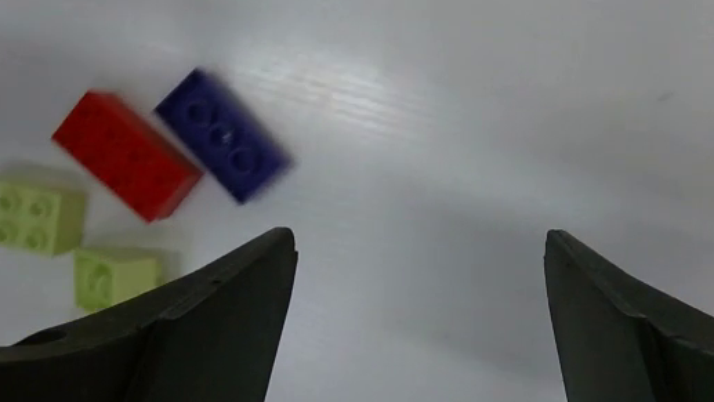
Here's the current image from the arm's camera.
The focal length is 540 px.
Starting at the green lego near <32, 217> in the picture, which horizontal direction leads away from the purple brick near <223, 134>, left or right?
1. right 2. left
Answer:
2
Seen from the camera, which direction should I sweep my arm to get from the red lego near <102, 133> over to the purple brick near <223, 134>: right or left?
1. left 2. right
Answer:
2
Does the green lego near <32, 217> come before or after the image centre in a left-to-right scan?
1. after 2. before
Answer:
2
